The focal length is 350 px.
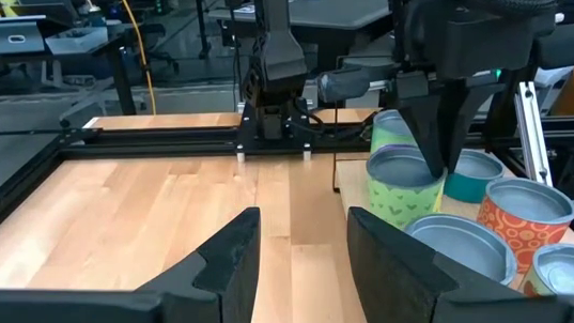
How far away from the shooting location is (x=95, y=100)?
275.3cm

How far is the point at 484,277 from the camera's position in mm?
65

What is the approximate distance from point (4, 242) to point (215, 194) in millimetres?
264

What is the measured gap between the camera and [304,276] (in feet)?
1.189

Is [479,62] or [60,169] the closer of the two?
[479,62]

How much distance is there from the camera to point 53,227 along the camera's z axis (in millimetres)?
429

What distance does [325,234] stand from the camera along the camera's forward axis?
415 mm

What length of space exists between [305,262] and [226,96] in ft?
9.480

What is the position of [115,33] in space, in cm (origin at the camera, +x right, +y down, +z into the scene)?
(-94.1, -70.2, 184.2)

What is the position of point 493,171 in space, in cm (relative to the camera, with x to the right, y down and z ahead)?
(22.5, 1.1, 38.8)

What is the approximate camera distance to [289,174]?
52.5cm

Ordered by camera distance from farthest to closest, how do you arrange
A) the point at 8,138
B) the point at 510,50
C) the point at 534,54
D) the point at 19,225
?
1. the point at 8,138
2. the point at 19,225
3. the point at 534,54
4. the point at 510,50

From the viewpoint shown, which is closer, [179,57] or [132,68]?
[132,68]

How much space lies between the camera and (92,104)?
2793 millimetres

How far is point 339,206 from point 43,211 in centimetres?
40.2

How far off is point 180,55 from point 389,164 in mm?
3544

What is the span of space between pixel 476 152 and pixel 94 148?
57.3 centimetres

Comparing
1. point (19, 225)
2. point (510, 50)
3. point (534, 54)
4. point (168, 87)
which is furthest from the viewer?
point (168, 87)

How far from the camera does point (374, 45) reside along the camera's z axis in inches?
33.44

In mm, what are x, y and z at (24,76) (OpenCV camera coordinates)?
(-2484, -803, 3113)

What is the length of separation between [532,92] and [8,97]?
152.41 inches

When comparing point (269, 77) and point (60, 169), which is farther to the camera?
point (60, 169)

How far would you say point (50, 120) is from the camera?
267.7 cm
